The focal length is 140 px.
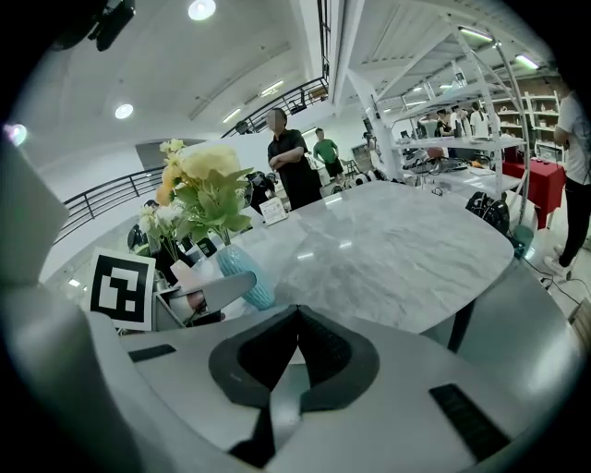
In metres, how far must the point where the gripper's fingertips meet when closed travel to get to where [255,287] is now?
0.118

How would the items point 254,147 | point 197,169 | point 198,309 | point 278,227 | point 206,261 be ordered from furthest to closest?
point 254,147 → point 206,261 → point 278,227 → point 197,169 → point 198,309

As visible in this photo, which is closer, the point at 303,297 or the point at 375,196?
the point at 303,297

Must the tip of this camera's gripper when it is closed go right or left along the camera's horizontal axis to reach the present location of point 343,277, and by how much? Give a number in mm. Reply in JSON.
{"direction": "right", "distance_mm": 79}

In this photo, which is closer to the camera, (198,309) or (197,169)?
(198,309)

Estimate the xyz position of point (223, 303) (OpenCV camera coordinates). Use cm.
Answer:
(-8.9, 7.7, 14.6)

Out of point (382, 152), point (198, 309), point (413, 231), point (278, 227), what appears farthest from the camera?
point (382, 152)

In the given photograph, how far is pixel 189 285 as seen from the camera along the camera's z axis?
13.83 inches

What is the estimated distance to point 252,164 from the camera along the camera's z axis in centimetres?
334.0

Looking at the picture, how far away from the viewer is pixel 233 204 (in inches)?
7.46

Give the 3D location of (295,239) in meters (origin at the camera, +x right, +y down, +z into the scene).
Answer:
(-0.008, 0.003, 0.415)

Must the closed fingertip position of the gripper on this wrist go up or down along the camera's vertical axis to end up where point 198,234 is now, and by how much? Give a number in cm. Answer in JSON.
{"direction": "up", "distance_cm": 5.9}

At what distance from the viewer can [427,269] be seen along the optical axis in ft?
0.483

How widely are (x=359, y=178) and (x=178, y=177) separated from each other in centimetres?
299.5

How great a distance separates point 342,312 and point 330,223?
283mm

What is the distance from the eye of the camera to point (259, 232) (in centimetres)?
67.2

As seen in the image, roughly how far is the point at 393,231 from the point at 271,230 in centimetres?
47.2

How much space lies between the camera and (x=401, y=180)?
200.3 centimetres

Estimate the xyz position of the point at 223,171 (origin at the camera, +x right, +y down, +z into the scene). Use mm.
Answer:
(-104, -93, 168)

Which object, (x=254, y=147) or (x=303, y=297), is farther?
(x=254, y=147)

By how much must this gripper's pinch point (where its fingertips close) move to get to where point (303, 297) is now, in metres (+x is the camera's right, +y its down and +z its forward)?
(0.015, 0.042, 0.107)

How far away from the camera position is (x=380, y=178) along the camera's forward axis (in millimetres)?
2369

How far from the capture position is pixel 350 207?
1.453 ft

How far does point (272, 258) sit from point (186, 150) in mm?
5132

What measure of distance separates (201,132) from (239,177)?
7.137 meters

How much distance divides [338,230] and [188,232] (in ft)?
1.033

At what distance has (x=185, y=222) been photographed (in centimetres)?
17.0
